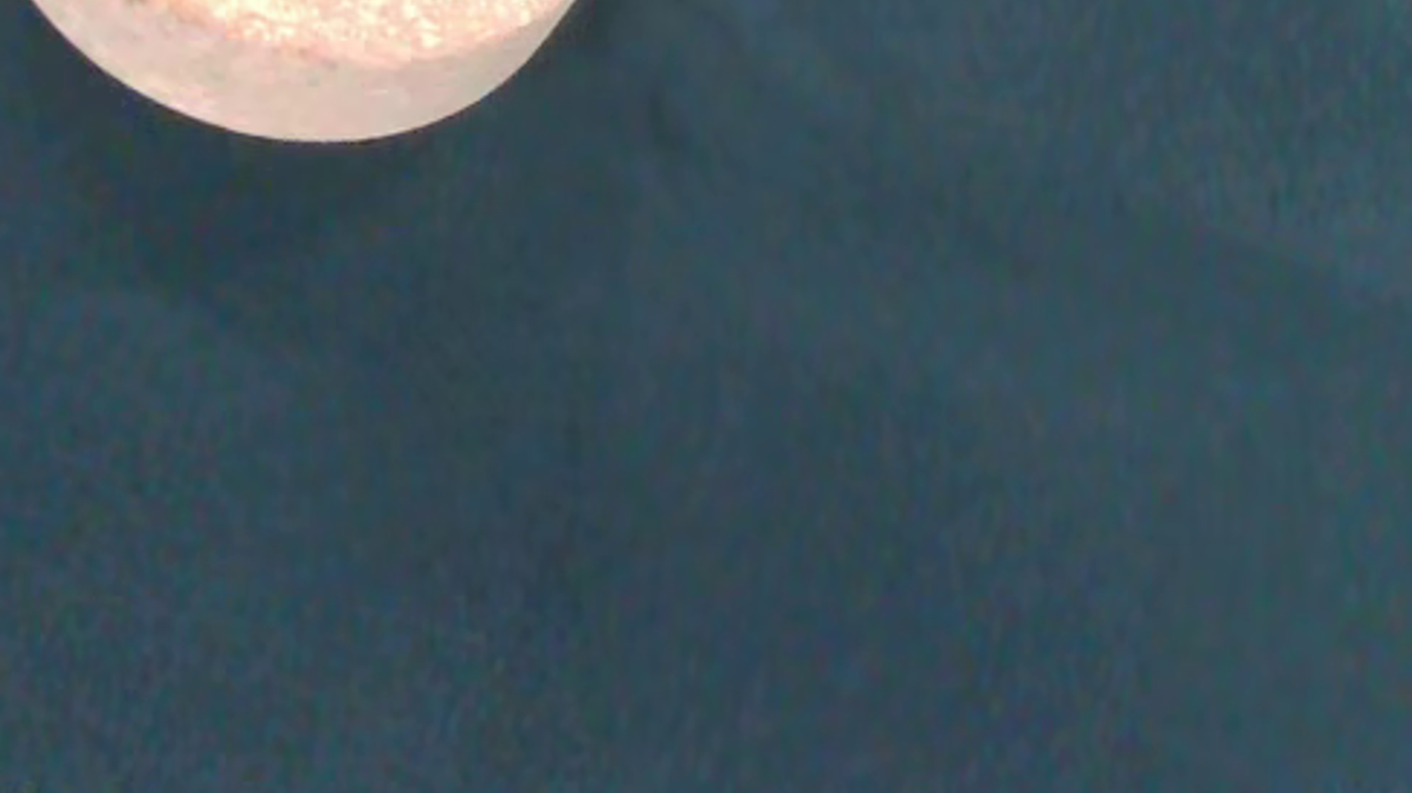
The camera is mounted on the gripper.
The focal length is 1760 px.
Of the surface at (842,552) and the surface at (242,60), the surface at (842,552) is lower.
